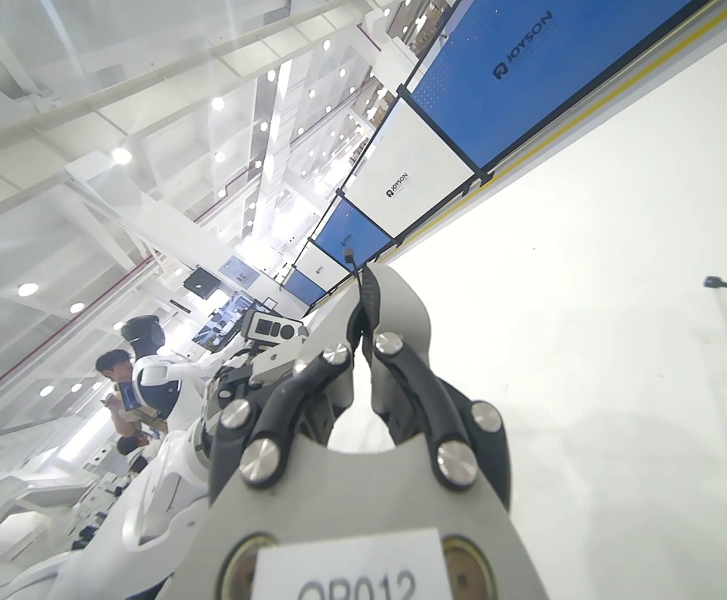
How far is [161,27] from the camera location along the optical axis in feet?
9.112

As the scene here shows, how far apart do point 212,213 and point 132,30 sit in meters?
2.496

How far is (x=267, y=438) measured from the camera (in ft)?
0.205

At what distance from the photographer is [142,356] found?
1.263 metres

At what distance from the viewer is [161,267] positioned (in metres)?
4.120

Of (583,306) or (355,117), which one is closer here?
(583,306)

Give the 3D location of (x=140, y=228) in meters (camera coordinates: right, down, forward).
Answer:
(-2.987, -0.668, 3.170)

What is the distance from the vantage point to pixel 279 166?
209.32 inches

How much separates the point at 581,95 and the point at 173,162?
15.491 ft

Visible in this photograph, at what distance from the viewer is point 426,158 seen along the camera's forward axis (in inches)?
98.88

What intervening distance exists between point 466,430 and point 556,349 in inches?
7.51

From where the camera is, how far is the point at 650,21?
53.59 inches

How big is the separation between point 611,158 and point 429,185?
2577 millimetres

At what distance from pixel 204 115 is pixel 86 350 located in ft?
13.874

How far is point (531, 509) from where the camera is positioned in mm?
159

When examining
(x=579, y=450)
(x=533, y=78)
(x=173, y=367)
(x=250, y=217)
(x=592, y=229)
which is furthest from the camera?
(x=250, y=217)

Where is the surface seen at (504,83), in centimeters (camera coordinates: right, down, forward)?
(90.0, -142.3, 181.7)

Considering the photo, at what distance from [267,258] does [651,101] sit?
6.014m

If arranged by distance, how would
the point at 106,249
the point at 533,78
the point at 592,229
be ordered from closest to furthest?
the point at 592,229, the point at 533,78, the point at 106,249

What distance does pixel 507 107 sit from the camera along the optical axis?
1.920 meters

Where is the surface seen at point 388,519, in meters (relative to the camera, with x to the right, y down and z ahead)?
(0.002, 0.046, 0.049)

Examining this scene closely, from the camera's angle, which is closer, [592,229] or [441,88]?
[592,229]

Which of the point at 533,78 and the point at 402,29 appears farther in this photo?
the point at 402,29
